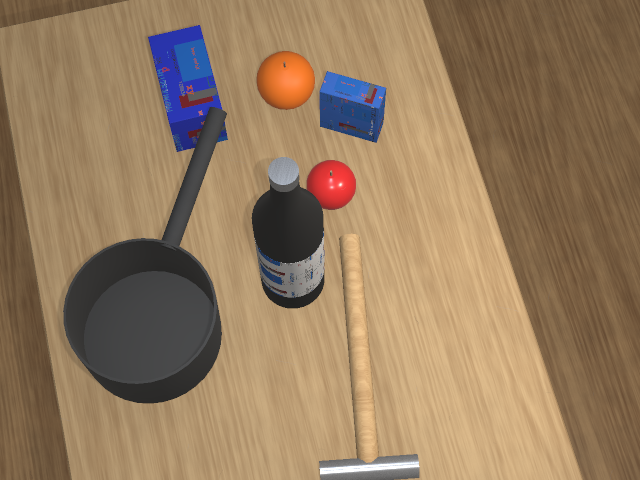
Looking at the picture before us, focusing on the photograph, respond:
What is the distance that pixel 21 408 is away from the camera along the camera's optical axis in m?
2.242

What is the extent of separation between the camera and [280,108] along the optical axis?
1.509m

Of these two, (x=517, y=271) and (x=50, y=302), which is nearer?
(x=50, y=302)

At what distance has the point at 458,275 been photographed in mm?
1450

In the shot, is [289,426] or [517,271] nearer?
[289,426]

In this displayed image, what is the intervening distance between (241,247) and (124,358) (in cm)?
19.3

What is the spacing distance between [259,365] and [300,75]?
1.177ft

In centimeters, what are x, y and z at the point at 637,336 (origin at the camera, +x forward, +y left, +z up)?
(228.2, -59.9, -18.2)

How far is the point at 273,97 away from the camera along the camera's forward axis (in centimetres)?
149.0

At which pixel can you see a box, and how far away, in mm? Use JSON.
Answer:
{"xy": [352, 106], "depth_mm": 1449}

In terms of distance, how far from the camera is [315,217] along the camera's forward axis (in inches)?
49.57

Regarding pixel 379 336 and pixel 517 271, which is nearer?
pixel 379 336

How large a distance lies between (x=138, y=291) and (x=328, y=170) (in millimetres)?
269

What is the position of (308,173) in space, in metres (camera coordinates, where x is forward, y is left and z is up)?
(1.502, 0.014, 0.083)

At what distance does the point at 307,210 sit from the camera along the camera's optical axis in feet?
4.076

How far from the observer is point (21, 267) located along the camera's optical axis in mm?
2347

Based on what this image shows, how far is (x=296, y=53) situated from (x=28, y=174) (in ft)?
1.201

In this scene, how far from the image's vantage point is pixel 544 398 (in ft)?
4.566
